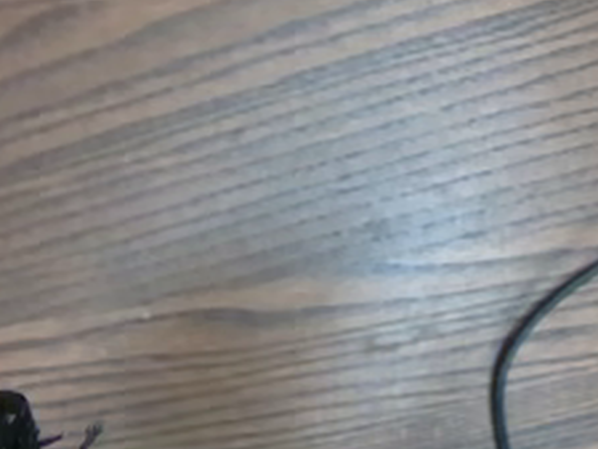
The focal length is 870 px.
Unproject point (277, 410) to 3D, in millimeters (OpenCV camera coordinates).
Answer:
(-6, 68, 335)

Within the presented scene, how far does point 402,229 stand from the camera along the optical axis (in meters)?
0.340

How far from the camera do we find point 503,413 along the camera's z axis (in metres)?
0.332

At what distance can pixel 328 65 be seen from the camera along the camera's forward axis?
0.347m

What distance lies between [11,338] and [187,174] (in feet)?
0.277

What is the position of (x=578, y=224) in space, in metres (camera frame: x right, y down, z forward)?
(0.112, 0.001, 0.338)

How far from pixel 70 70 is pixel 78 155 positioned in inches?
1.32

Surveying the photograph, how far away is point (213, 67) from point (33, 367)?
12.8cm

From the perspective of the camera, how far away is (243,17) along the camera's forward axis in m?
0.350

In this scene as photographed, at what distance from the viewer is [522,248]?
33.8 centimetres

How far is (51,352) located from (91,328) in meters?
0.016

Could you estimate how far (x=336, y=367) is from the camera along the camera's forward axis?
336 millimetres

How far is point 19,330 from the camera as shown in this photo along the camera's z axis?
0.341 meters

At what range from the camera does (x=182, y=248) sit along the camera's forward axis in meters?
0.342

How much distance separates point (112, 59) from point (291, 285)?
11.1 cm

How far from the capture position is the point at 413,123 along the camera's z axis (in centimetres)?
34.4

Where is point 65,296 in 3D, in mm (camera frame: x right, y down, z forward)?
(-83, 25, 341)

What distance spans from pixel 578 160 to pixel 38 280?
21.1 centimetres
